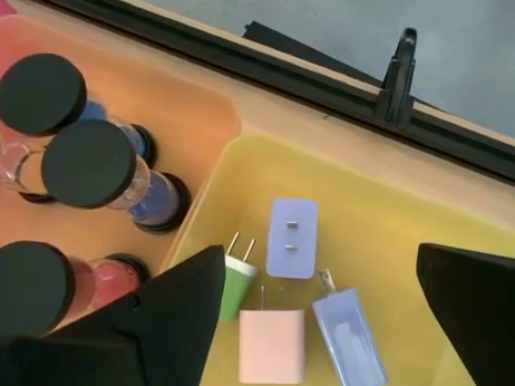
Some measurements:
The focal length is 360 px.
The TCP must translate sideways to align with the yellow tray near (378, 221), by 5.2 cm to the right.
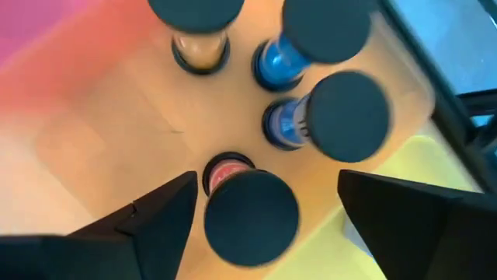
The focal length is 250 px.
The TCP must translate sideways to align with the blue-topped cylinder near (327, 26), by 2.9 cm to the right.
